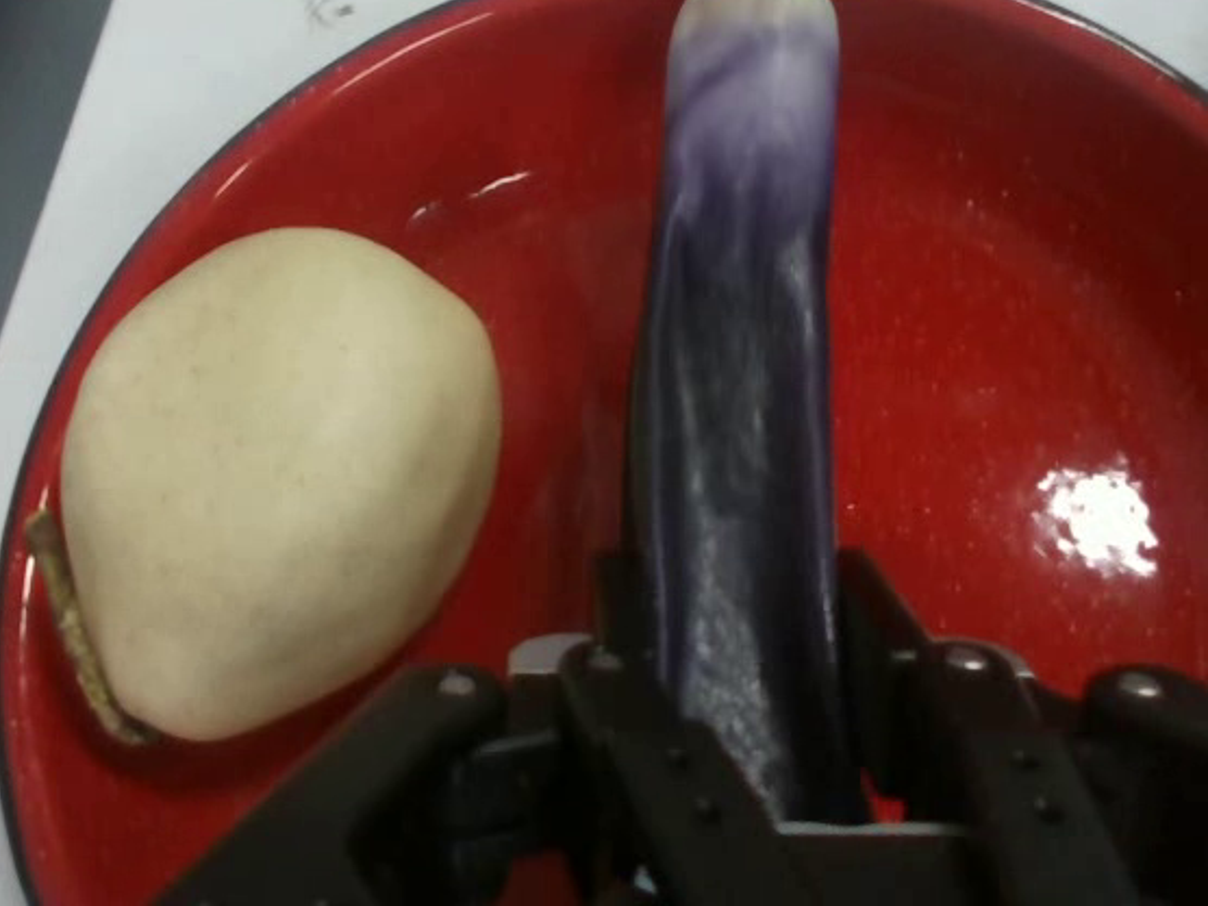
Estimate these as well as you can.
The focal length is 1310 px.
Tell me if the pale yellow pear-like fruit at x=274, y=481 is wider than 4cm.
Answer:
yes
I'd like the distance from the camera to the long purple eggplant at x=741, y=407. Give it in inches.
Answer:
Estimated at 6.8in.
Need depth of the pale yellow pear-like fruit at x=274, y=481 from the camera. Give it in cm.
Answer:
20.2cm or so.
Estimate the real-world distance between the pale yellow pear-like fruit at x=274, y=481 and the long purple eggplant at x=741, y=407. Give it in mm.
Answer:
Estimated: 74mm.
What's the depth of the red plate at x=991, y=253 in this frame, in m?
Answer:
About 0.259m from the camera.
